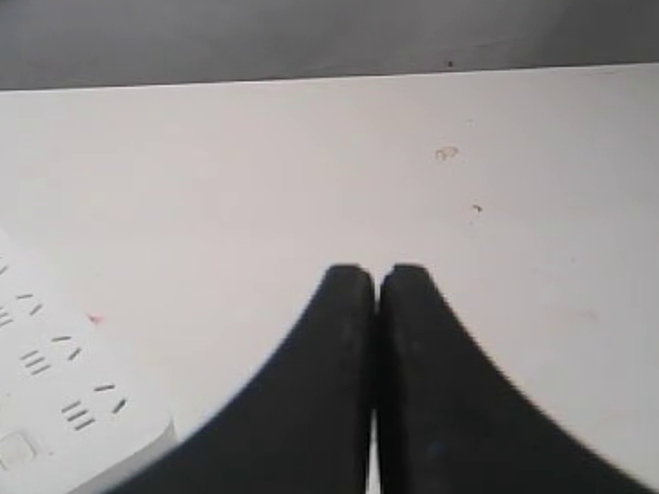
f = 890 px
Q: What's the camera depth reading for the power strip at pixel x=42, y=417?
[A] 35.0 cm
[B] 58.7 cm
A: A
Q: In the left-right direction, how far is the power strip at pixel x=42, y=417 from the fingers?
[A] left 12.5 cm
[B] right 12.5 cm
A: A
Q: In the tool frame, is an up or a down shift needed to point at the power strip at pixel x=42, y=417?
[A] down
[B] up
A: A
